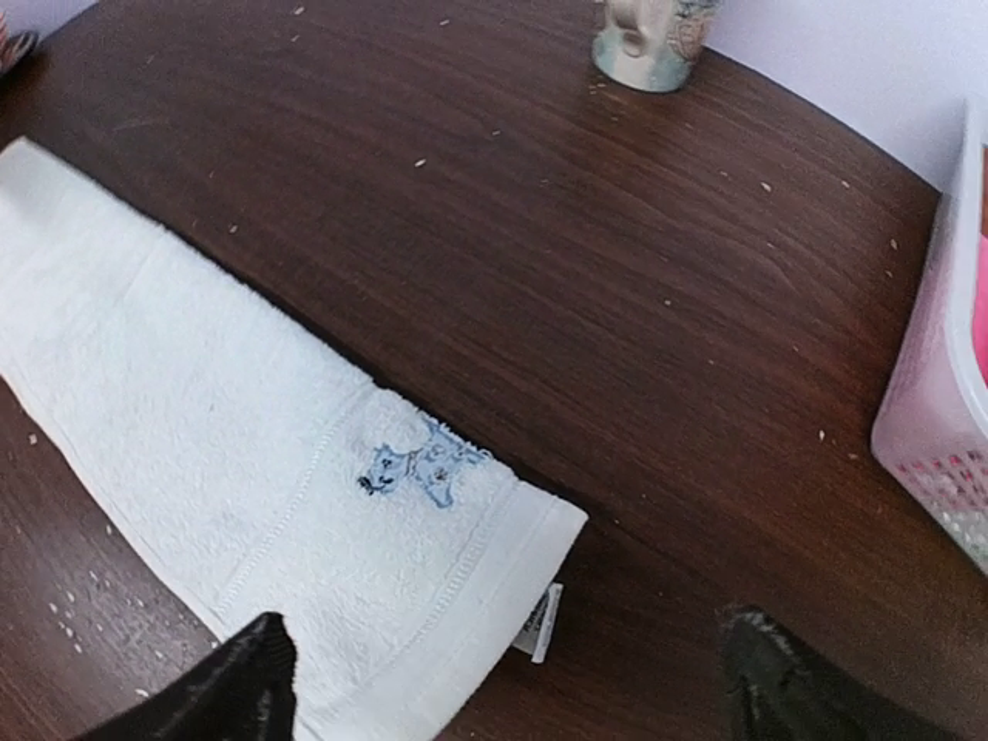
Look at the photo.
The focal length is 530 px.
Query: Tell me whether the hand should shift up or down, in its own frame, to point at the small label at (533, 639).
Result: Down.
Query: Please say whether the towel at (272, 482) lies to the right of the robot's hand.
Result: Nope.
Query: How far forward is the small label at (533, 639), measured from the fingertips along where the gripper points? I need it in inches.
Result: 2.3in.
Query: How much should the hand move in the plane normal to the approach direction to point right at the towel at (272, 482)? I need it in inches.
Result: 3.8in to the left, 1.5in down.
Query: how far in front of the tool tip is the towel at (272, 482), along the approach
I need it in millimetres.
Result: 101mm.
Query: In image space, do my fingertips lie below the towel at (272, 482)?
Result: Yep.
